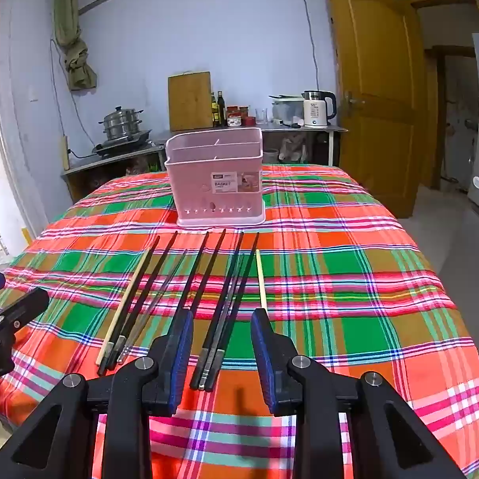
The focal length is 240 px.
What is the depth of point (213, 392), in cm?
17.4
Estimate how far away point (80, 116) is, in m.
1.513
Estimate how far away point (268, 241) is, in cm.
33.8
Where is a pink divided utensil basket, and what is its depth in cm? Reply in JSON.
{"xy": [214, 167], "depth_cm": 33.7}
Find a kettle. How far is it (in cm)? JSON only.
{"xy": [315, 105], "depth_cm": 115.3}
